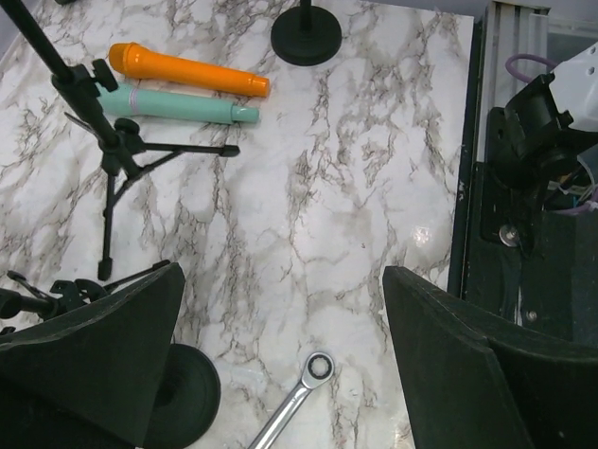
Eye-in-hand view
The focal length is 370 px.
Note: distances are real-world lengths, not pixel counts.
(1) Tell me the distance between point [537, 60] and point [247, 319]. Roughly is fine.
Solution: 55 centimetres
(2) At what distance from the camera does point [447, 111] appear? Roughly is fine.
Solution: 53 centimetres
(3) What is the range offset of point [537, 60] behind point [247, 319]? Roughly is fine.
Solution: 10 centimetres
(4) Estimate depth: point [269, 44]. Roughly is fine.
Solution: 58 centimetres
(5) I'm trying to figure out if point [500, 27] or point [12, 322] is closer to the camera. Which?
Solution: point [12, 322]
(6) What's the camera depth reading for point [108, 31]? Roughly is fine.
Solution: 60 centimetres
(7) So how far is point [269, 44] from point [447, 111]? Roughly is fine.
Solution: 29 centimetres
